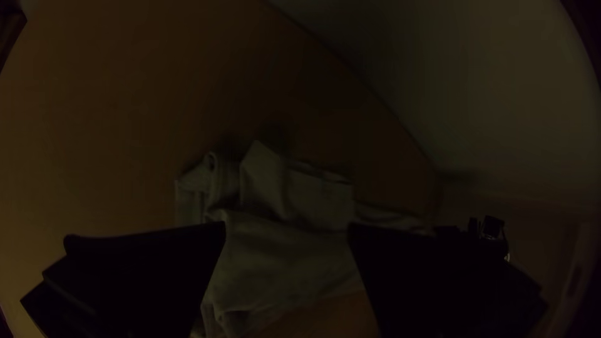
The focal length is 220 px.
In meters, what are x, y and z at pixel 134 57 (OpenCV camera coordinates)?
(-0.145, -0.109, 0.146)

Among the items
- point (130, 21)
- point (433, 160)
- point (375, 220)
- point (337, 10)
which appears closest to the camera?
point (130, 21)

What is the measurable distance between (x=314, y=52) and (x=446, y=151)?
59.7 cm

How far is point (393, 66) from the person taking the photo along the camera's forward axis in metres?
0.308

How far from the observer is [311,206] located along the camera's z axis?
0.263 meters

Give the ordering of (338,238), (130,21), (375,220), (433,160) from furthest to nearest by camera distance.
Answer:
(433,160)
(375,220)
(338,238)
(130,21)

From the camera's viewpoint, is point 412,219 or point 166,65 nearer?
point 166,65

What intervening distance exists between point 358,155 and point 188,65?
283 mm

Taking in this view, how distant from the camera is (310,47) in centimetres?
27.3

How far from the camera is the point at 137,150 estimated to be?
0.160 meters

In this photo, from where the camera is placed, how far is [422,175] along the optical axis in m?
0.559

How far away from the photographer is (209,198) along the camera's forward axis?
0.638 ft

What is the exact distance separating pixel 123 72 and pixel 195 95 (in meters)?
0.081

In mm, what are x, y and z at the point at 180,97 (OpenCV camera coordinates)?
(-102, -71, 181)

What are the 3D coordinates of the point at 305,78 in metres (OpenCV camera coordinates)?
(0.025, -0.124, 0.270)

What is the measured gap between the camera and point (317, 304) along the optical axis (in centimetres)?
31.6

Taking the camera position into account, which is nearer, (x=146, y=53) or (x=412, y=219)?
(x=146, y=53)

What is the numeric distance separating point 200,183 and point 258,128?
89mm

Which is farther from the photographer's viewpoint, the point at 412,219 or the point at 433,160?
the point at 433,160

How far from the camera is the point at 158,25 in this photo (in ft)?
0.504

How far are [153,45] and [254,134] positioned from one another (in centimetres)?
14.8

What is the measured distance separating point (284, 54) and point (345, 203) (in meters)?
0.220

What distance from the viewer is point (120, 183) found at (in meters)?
0.151
